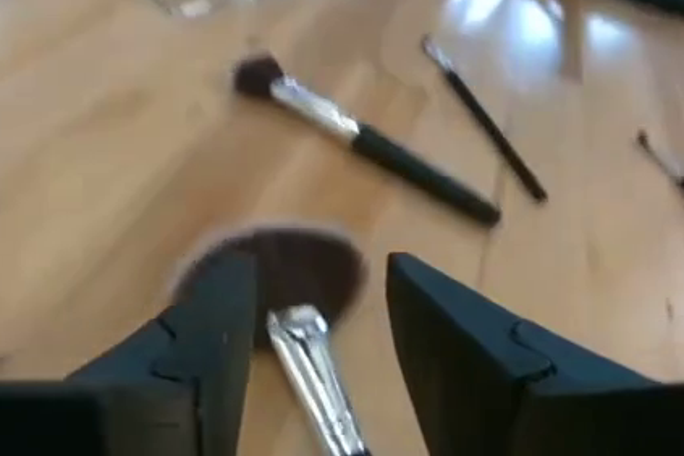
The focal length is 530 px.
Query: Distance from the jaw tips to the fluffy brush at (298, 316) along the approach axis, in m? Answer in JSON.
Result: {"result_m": 0.056}
